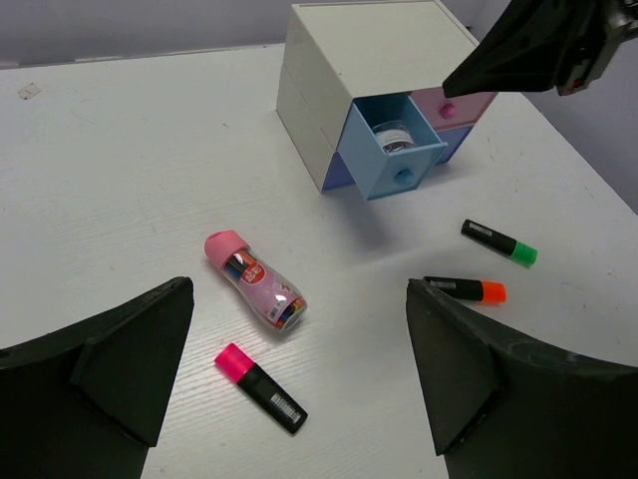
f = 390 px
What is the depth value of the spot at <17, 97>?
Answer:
51.9 centimeters
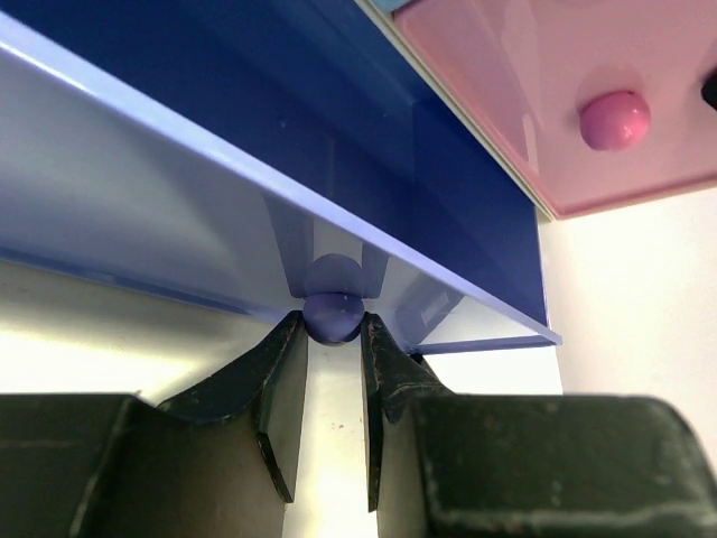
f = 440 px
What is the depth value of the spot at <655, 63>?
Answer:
12.1 centimeters
